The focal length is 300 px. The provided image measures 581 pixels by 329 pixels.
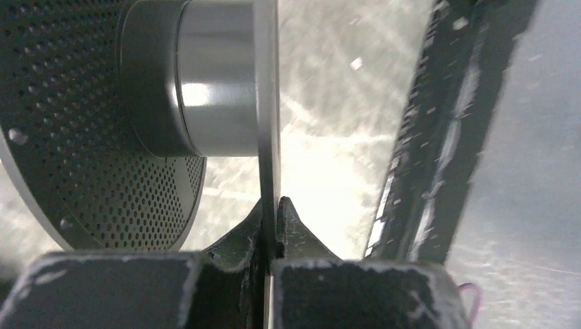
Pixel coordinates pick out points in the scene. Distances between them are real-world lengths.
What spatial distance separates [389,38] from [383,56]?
21mm

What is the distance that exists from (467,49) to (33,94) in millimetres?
404

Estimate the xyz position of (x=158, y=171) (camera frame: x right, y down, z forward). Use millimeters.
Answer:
(-73, 3, 164)

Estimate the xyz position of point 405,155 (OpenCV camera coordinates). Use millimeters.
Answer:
(143, -14, 364)

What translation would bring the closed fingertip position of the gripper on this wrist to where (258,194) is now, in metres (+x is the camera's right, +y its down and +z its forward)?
(-0.030, 0.015, 0.194)

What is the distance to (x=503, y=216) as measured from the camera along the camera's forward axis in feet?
1.344

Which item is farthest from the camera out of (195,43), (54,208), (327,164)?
(327,164)

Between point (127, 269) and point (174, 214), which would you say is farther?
point (174, 214)

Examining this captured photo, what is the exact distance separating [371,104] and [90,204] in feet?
0.977

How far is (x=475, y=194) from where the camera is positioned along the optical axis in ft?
1.287

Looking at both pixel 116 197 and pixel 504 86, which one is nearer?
pixel 116 197

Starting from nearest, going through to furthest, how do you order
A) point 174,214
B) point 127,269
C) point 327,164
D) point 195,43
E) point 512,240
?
point 127,269 < point 195,43 < point 174,214 < point 327,164 < point 512,240

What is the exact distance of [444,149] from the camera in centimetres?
36.9

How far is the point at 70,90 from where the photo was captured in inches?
4.46

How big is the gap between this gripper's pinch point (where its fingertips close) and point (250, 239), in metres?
0.060

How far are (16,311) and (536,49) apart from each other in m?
0.498

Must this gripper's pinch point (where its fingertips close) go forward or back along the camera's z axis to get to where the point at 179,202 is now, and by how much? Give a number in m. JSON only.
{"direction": "forward", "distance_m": 0.032}

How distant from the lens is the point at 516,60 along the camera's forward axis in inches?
14.23

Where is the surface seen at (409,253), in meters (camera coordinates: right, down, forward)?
(0.160, 0.117, 0.393)

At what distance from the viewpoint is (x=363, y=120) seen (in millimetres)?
346

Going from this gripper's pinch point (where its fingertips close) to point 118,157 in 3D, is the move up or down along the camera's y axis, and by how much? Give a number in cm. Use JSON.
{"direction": "up", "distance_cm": 2.2}

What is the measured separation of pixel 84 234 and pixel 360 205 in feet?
0.998

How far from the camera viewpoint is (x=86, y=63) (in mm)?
119

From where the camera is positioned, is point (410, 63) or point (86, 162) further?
point (410, 63)

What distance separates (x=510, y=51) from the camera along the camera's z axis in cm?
35.7

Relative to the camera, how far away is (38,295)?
3.2cm

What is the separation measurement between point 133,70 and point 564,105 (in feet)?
1.661
